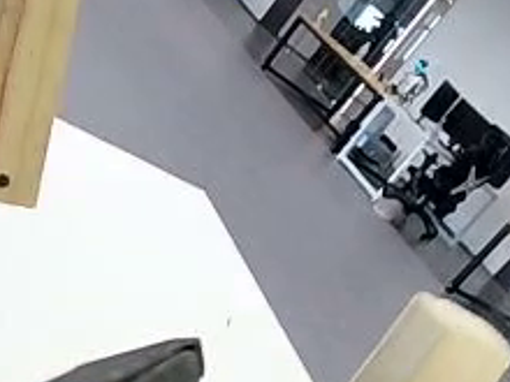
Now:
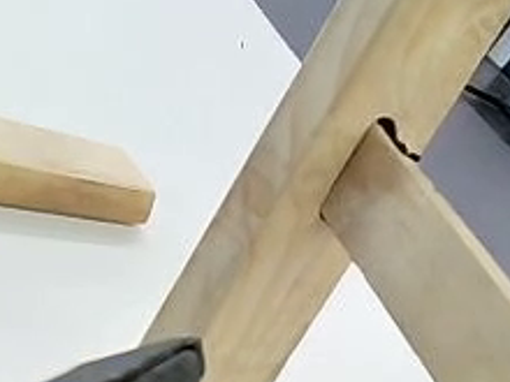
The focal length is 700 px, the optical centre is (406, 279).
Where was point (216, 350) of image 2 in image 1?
out of view
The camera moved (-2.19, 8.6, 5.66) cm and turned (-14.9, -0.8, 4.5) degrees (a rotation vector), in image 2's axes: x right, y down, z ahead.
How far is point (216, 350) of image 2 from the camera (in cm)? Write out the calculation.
In image 1: out of view, so can't triangulate
Depth by eye: about 19.8 cm
